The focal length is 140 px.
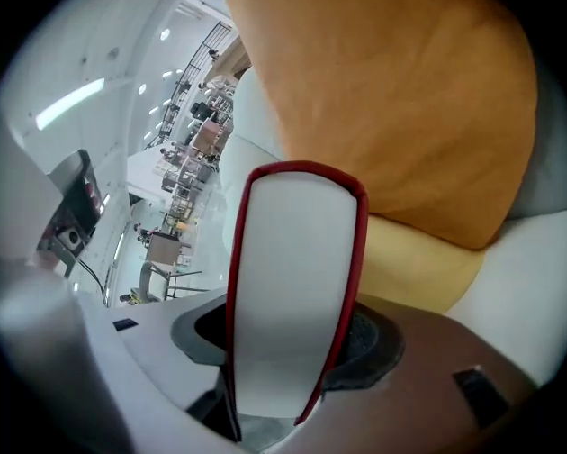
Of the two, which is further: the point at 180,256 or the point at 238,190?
the point at 180,256

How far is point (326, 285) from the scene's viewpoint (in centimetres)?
6.0

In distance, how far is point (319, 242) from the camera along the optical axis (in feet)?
0.199

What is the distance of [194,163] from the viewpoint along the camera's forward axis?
10.569 ft

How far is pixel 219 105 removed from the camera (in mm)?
3142

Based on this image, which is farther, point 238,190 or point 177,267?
point 177,267

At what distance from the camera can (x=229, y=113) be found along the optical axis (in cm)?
320.3

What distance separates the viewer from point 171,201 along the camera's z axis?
3.760m

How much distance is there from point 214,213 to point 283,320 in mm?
2202

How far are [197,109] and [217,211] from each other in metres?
3.395

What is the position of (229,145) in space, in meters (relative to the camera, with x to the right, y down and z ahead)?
(-0.155, -0.234, 0.343)

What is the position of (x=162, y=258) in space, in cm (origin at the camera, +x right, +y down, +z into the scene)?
(-202.7, 55.5, 183.2)

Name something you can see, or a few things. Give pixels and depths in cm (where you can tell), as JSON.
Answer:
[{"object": "book", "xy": [292, 276], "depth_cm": 6.1}, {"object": "orange cushion", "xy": [400, 104]}]

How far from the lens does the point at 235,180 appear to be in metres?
0.336

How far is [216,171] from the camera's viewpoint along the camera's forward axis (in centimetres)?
279.6

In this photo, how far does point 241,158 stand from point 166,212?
5.100 metres

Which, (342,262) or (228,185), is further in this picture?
(228,185)

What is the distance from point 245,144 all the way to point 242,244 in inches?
13.79
